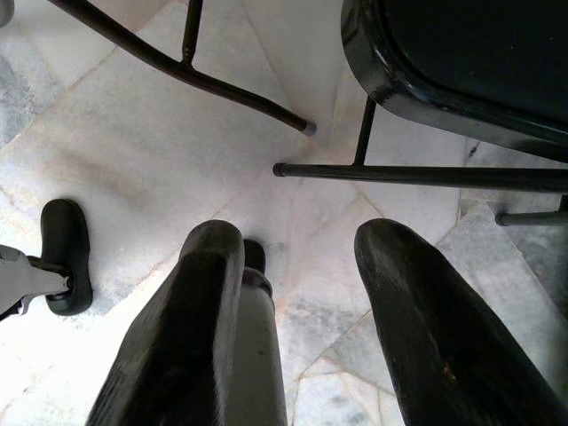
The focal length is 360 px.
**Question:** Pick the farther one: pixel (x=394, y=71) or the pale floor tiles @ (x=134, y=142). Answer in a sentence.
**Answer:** The pale floor tiles @ (x=134, y=142) are further.

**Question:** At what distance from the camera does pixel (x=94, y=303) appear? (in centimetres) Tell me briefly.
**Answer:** 62.9 cm, roughly.

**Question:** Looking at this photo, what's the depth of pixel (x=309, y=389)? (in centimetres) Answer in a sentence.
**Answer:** It's about 65.0 cm away.

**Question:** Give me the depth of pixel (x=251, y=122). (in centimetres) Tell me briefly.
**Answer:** 61.9 cm from the camera.

